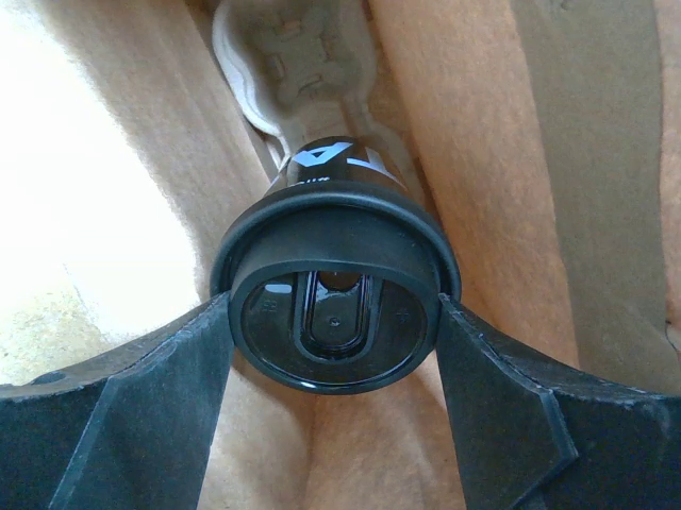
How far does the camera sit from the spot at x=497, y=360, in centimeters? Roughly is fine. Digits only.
9

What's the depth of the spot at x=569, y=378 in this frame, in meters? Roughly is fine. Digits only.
0.08

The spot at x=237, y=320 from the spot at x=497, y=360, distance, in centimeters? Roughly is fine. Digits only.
8

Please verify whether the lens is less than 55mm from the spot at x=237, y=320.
no

